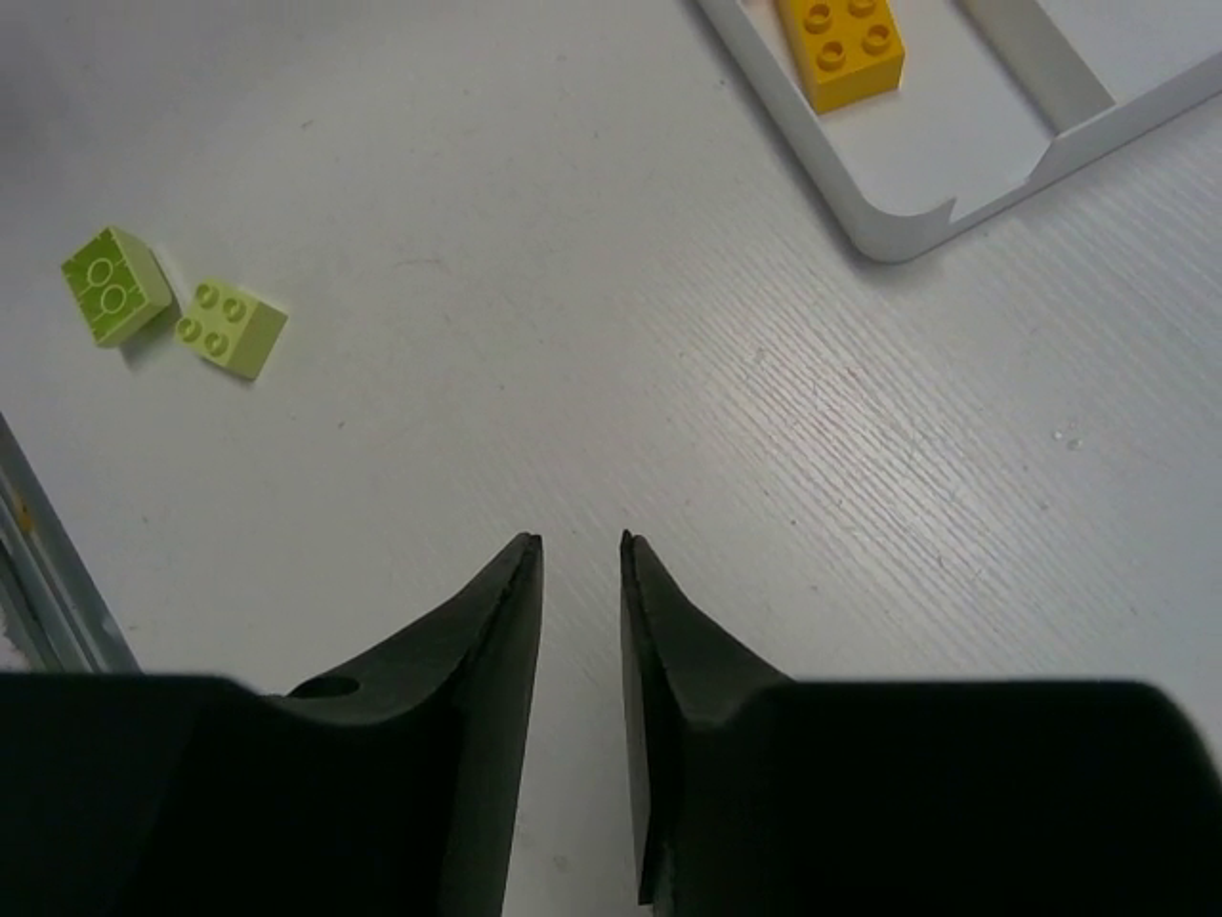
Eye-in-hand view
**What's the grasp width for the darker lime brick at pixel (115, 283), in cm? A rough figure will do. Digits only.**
4

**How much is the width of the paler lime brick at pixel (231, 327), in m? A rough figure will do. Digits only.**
0.04

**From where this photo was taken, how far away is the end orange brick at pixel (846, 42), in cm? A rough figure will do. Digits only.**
26

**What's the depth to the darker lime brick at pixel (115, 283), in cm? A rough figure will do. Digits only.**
33

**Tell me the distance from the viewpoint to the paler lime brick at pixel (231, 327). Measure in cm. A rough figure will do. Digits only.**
31

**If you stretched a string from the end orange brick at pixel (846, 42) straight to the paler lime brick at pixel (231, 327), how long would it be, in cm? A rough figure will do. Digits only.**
26

